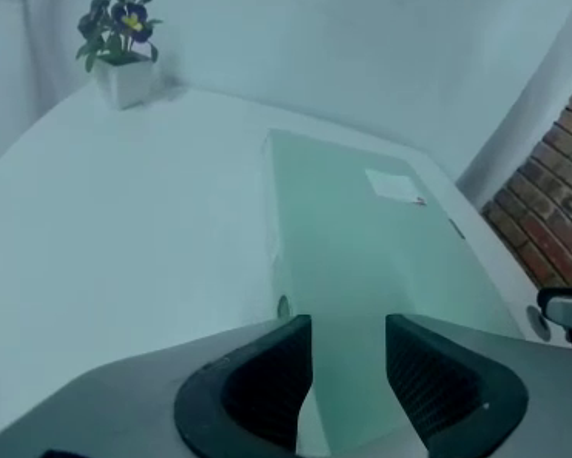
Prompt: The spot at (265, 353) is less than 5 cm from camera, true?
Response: No.

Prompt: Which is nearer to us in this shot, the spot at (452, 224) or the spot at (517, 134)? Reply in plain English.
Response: It looks like the spot at (452, 224) is nearer.

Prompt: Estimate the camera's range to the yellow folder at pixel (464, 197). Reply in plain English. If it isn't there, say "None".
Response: None

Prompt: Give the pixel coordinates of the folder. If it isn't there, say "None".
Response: (355, 247)

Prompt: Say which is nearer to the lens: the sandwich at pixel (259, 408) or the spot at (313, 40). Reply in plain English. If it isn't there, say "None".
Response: None

